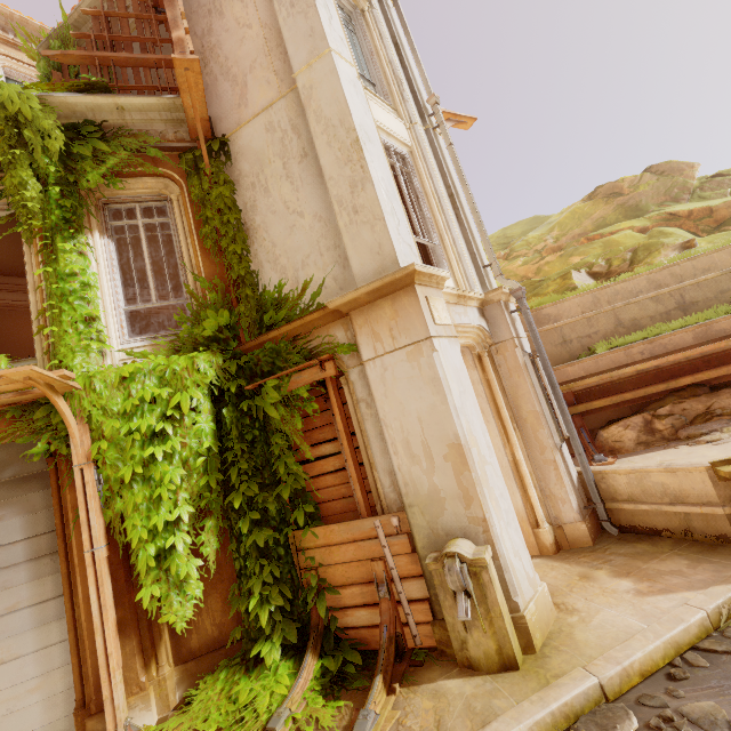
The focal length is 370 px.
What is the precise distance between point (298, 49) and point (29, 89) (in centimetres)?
409

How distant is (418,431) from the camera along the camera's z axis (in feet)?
14.9

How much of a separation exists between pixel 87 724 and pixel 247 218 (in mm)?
7162

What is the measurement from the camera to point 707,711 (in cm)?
296

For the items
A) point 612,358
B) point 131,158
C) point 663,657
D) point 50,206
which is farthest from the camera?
point 612,358

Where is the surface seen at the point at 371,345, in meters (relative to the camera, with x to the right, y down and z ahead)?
(0.08, -0.27, 4.88)

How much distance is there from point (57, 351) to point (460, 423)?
5.64 m

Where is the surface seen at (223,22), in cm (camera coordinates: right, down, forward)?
(-265, -639, 680)

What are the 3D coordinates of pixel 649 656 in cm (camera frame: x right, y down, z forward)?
(269, 275, 346)

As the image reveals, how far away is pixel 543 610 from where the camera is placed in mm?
4215

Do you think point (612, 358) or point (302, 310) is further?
point (612, 358)

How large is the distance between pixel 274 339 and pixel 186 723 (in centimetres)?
482

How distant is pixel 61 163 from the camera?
231 inches

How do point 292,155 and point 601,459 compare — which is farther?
point 601,459

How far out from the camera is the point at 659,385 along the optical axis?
7.16 meters

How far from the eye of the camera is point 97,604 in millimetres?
4531

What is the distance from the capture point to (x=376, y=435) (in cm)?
488

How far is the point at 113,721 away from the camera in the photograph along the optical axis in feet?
14.1

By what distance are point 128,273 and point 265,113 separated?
598 centimetres

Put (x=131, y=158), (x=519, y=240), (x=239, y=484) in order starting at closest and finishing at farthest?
(x=239, y=484), (x=131, y=158), (x=519, y=240)

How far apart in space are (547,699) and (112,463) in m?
5.52

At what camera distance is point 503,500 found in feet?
14.7

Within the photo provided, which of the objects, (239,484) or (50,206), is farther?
(50,206)
